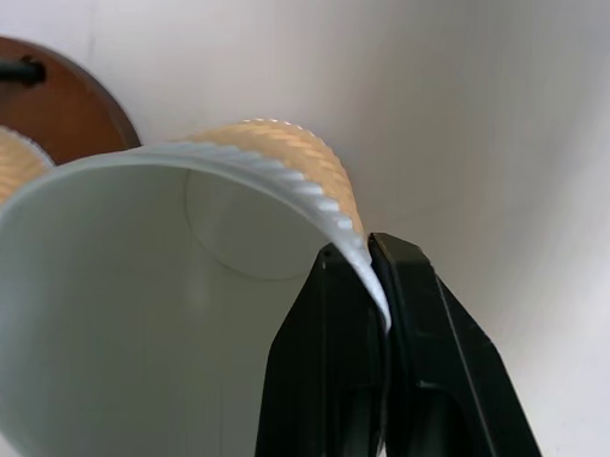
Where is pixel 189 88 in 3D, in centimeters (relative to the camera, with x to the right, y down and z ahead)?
(-3.9, -4.7, 15.7)

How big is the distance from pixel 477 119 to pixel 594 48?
41mm

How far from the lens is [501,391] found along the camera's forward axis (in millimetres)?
60

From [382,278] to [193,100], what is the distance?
0.11 metres

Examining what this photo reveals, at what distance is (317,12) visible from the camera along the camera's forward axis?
0.15 m

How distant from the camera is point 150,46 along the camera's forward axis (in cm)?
15.5

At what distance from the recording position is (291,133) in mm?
143

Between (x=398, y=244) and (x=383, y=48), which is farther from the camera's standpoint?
(x=383, y=48)

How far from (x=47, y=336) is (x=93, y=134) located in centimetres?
8.5

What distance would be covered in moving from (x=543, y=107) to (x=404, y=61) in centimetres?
4.7

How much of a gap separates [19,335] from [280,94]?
0.11 meters

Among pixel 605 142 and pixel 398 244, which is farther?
pixel 605 142

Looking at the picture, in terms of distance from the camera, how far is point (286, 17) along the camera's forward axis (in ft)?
0.49

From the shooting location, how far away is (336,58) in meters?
0.15

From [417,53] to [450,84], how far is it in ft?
0.05

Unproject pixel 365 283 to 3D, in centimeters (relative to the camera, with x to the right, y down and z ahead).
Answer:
(0.9, 0.8, 7.0)

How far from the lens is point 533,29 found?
14.3 centimetres

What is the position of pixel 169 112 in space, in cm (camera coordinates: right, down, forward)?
(-4.6, -4.0, 16.0)

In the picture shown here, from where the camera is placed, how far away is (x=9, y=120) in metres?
0.15

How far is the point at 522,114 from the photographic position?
0.490 feet
